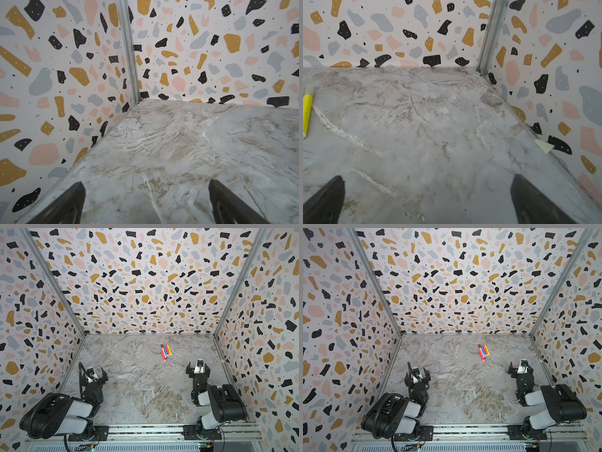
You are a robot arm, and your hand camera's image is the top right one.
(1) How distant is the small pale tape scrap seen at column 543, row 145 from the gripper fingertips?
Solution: Looks like 29.8 centimeters.
